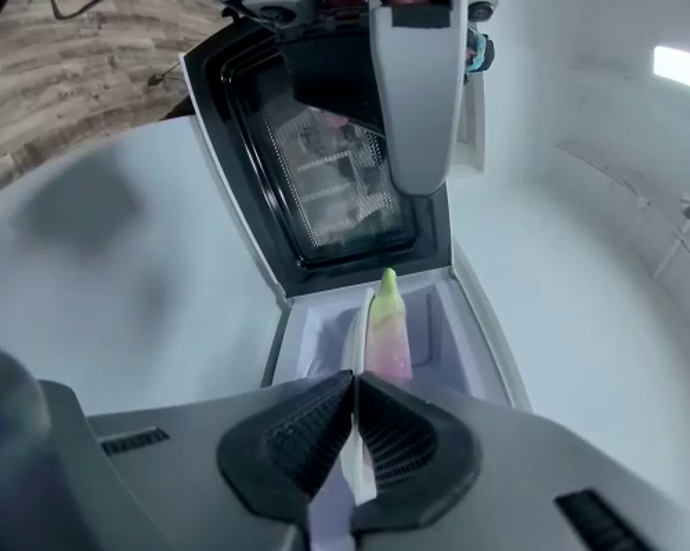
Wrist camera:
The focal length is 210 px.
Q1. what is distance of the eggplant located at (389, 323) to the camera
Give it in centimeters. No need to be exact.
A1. 15

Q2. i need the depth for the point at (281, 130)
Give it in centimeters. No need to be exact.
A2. 20

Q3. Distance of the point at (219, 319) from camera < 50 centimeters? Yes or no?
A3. yes

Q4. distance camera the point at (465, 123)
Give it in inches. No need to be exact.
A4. 95

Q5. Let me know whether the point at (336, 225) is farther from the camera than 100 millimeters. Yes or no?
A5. yes

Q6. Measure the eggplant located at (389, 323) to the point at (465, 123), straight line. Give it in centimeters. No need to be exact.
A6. 368

